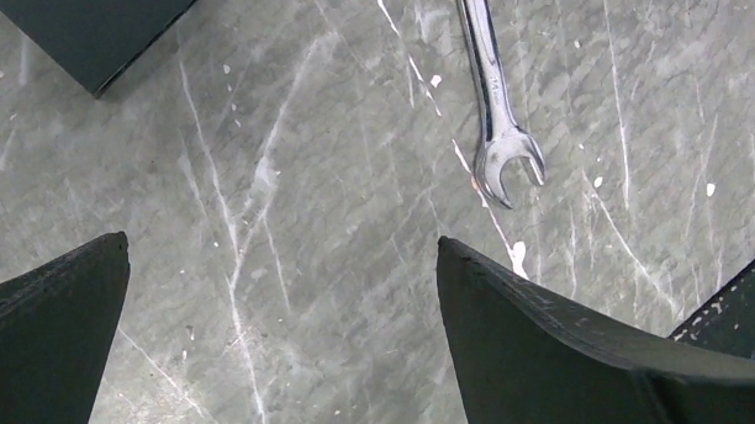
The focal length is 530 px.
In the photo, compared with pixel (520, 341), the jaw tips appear higher.
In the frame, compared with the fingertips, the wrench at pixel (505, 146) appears higher.
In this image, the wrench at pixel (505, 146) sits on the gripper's right.
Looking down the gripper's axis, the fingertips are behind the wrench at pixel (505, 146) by 0.151 m.
